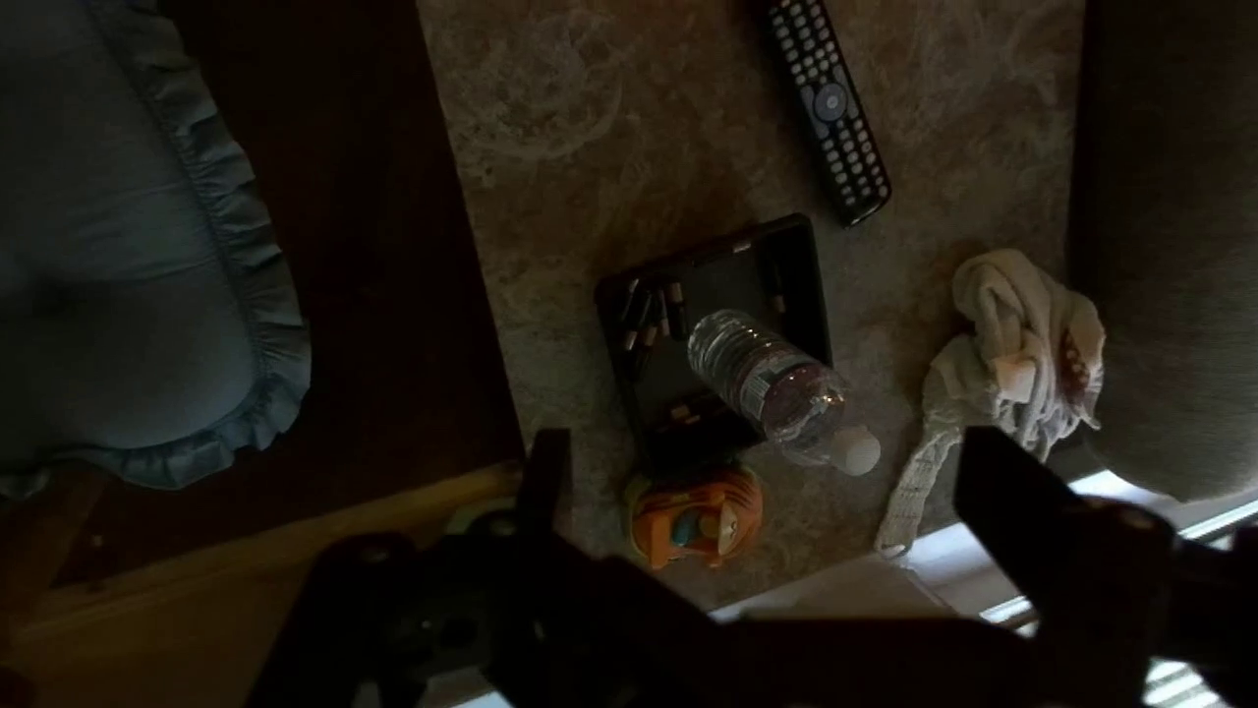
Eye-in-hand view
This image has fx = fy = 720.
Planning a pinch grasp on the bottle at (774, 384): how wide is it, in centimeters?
approx. 5.8 cm
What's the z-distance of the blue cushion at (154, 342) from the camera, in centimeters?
approx. 54.7 cm
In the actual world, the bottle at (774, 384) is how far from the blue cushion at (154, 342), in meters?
approx. 0.462 m
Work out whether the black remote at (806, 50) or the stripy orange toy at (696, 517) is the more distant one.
the stripy orange toy
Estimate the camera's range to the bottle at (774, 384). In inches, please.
approx. 18.2 in
